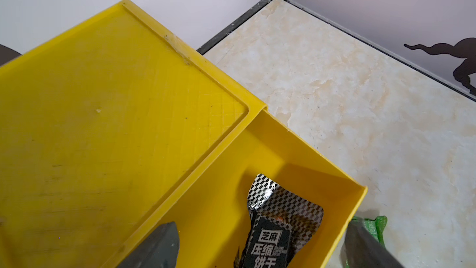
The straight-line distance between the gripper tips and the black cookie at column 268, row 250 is 10 cm.
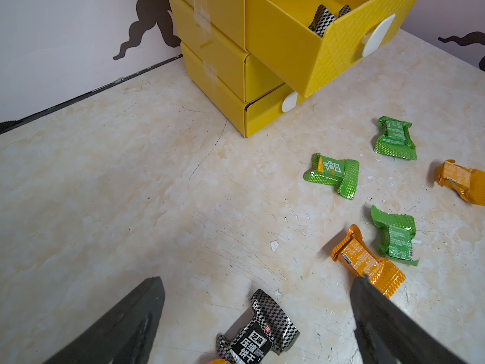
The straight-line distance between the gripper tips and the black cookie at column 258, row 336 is 17 cm.
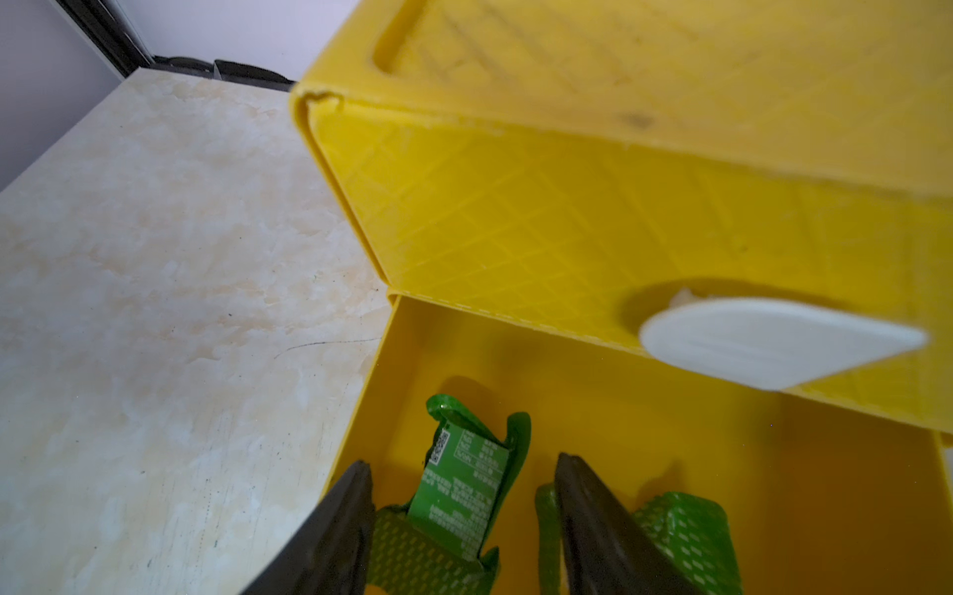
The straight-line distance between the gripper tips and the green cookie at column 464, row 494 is 5 cm.
